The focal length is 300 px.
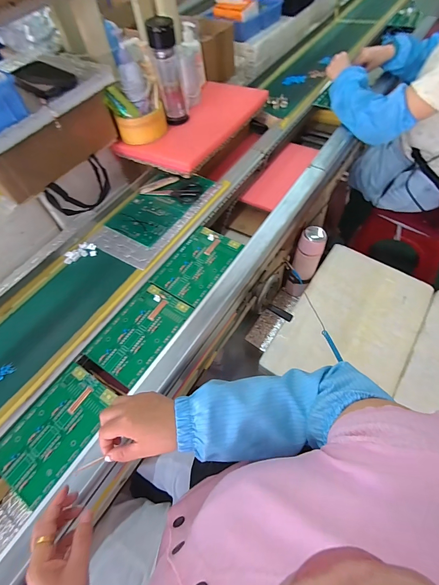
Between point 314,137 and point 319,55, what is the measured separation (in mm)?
408

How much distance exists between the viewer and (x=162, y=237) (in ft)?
2.120

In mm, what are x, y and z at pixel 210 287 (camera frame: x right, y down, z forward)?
(-17, -10, 585)

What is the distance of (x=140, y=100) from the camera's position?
2.358ft

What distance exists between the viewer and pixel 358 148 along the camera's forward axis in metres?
0.996

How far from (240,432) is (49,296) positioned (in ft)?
1.559

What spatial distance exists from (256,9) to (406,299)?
1.086m

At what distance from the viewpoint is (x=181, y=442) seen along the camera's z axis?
0.352 metres

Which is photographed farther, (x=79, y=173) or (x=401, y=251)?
(x=401, y=251)

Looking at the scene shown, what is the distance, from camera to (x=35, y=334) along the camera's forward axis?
56.4 centimetres

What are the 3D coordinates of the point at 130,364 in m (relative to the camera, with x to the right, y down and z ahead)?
(-0.155, 0.126, 0.519)

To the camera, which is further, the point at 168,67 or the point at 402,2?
the point at 402,2

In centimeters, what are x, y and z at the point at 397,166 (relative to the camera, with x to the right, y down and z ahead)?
(55.4, -39.4, 93.0)

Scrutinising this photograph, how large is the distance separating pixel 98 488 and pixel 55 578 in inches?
5.02

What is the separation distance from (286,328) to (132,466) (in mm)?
456

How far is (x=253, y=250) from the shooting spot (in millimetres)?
611

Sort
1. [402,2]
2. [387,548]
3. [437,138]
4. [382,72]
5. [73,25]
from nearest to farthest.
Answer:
1. [387,548]
2. [73,25]
3. [437,138]
4. [382,72]
5. [402,2]

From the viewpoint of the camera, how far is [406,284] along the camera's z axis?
791mm

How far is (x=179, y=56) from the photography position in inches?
27.91

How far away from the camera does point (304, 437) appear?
0.378 meters

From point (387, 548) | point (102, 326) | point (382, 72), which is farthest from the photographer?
point (382, 72)

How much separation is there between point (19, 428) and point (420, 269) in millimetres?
1275
